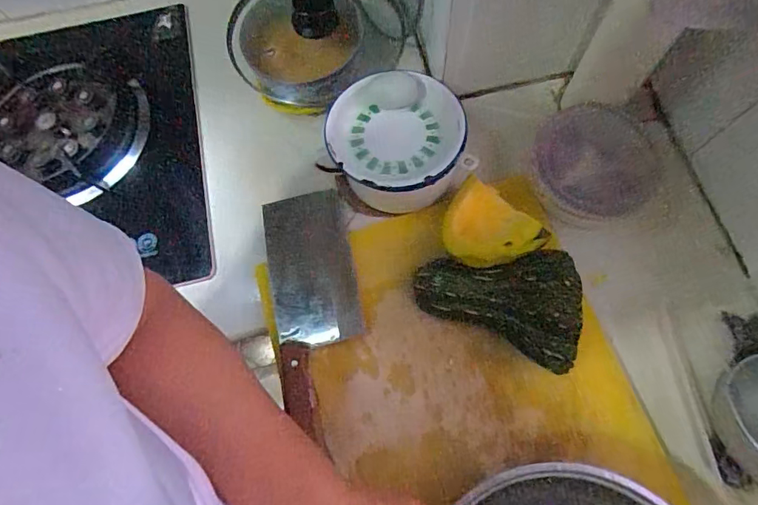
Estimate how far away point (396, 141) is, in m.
0.497
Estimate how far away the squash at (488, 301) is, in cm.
47.9
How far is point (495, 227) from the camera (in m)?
0.452
